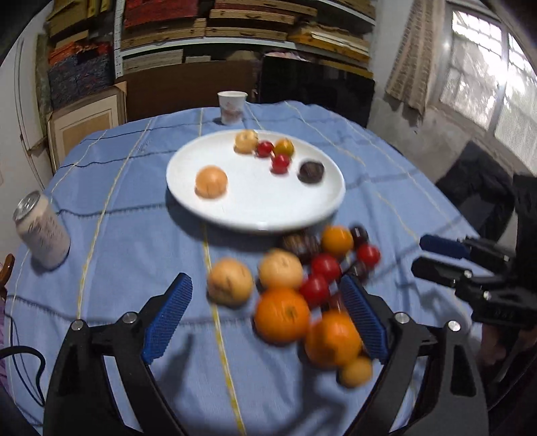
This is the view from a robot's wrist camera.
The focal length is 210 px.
Q1. Suppose a cable pulls the paper cup and the pale yellow round fruit at x=230, y=280 toward the lens at the same speed. Does the paper cup arrive first?
1) no
2) yes
A1. 1)

Q2. If this scene were split into depth-ordered layers for compositing, would the layer for the pale yellow round fruit at x=230, y=280 sit above the layer for the paper cup?
1) yes
2) no
A2. 1)

Q3. If the gripper ignored the item closer to the image's top edge, which of the paper cup or the pale yellow round fruit at x=230, y=280 would it pick?
1) the paper cup
2) the pale yellow round fruit
A3. 2)

